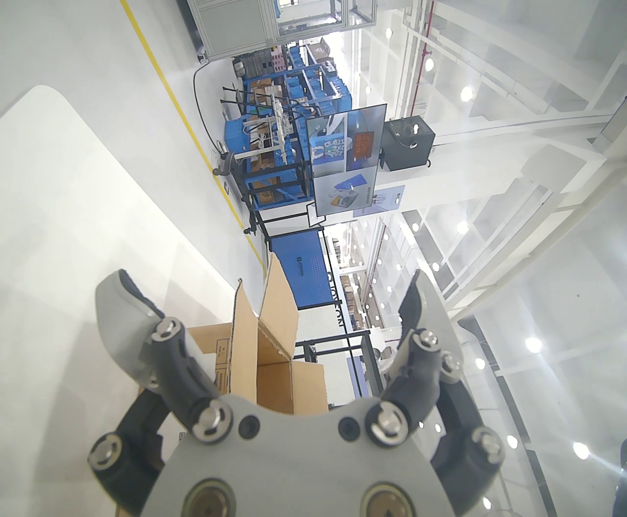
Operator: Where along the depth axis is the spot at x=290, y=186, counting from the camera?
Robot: 3.21 metres.
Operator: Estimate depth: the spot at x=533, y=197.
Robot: 3.53 metres.
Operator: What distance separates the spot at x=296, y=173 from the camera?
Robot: 2.97 metres.
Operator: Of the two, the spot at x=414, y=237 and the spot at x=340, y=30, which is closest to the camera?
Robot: The spot at x=340, y=30.
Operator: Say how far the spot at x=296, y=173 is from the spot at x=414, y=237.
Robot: 3.67 metres.
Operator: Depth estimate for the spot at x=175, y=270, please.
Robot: 0.42 metres.
